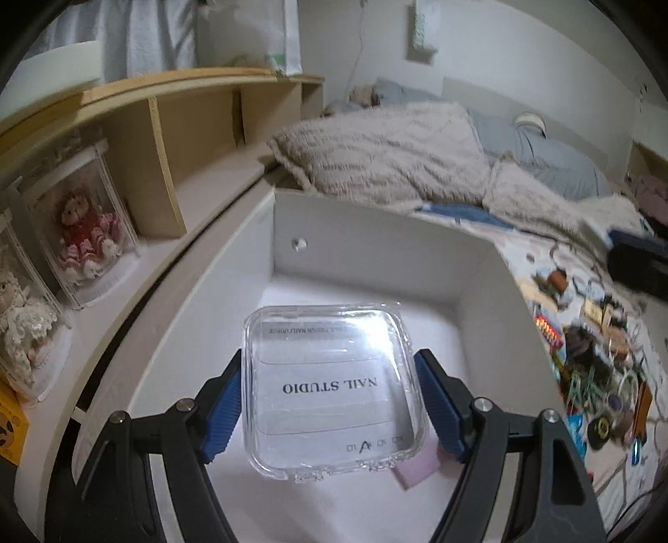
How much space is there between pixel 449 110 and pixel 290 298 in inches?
31.31

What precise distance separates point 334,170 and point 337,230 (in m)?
0.24

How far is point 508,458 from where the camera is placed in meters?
0.14

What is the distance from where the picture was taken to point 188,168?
628 mm

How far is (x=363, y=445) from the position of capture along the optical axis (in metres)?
0.09

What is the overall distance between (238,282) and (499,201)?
2.174 feet

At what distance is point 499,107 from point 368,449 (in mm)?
1407

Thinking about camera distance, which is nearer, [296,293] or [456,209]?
[296,293]

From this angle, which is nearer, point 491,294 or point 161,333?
point 491,294

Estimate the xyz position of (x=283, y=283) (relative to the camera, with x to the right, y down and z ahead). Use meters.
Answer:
(-0.061, -0.004, 0.323)

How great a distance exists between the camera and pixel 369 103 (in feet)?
2.40

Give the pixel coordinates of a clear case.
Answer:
(334,389)

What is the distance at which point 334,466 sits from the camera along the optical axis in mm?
82

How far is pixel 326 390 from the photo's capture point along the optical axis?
0.330 feet

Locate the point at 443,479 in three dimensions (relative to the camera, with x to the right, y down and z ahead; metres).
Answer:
(0.102, 0.175, 0.169)

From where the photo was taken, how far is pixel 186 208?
0.47 metres

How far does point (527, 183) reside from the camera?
584 millimetres

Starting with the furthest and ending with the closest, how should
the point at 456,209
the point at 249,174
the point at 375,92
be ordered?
the point at 375,92 > the point at 249,174 > the point at 456,209
